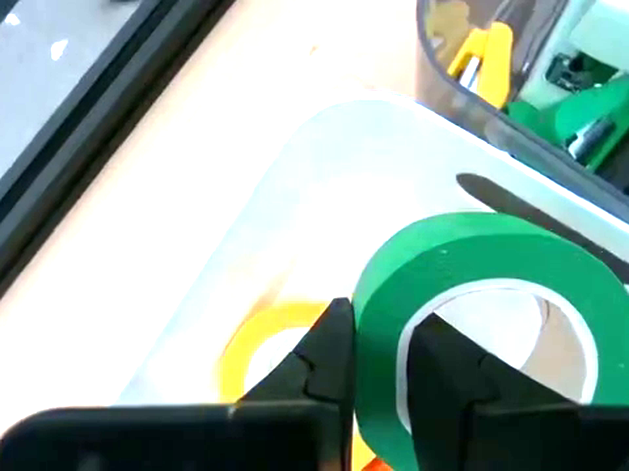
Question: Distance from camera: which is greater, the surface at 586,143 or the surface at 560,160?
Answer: the surface at 586,143

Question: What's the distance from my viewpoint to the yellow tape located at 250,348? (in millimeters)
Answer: about 145 mm

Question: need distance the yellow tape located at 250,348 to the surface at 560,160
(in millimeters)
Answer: about 108 mm

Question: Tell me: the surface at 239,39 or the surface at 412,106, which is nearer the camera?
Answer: the surface at 412,106

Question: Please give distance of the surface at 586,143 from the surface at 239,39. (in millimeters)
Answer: about 147 mm

